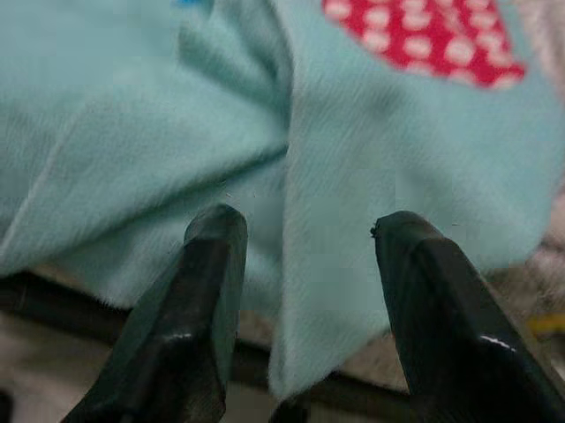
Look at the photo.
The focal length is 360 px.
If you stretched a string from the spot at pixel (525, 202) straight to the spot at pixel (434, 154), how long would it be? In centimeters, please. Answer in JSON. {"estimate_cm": 4.8}
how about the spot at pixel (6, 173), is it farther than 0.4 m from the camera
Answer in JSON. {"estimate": false}
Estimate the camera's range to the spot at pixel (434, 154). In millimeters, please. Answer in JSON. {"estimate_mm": 141}
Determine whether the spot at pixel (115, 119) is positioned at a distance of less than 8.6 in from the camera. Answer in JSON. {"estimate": true}
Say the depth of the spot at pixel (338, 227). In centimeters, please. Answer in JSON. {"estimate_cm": 13.0}
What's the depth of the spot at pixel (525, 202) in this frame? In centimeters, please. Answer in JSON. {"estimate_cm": 15.2}
